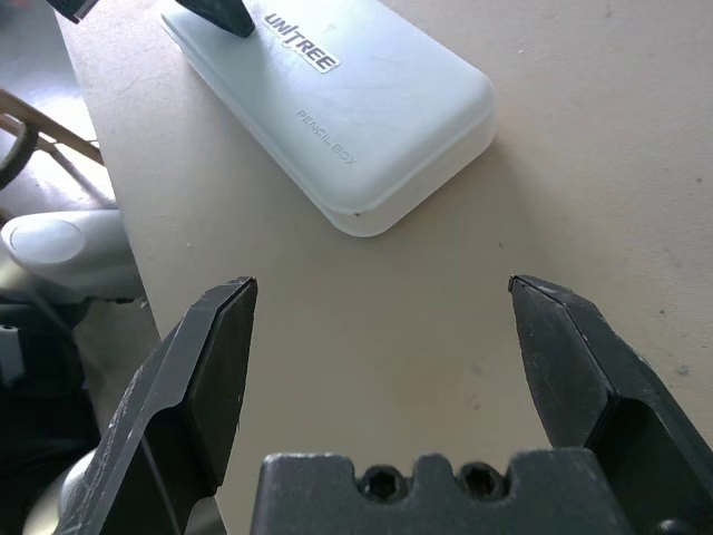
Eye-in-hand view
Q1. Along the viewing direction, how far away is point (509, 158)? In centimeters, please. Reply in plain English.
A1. Point (509, 158) has a depth from the camera of 19.4 centimeters.

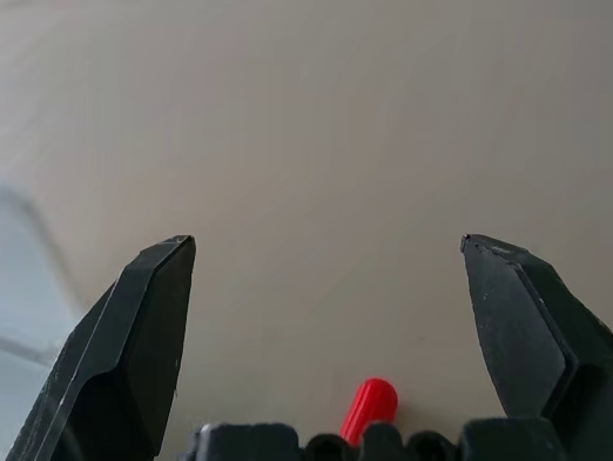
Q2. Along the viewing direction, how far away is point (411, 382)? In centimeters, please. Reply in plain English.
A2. Point (411, 382) has a depth from the camera of 19.2 centimeters.

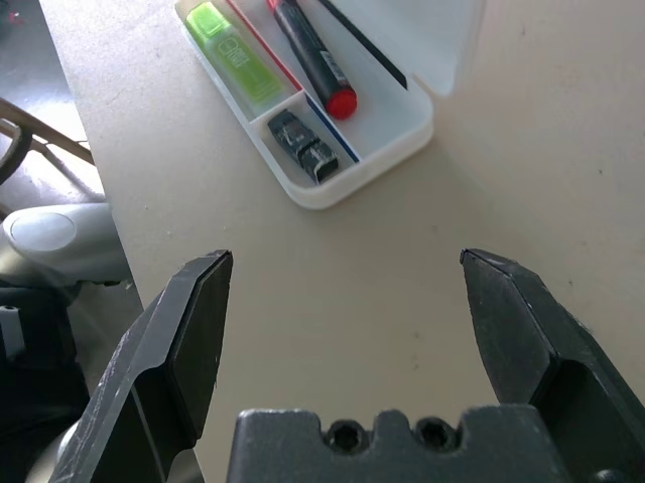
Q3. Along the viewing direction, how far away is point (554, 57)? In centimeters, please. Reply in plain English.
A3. Point (554, 57) has a depth from the camera of 21.5 centimeters.

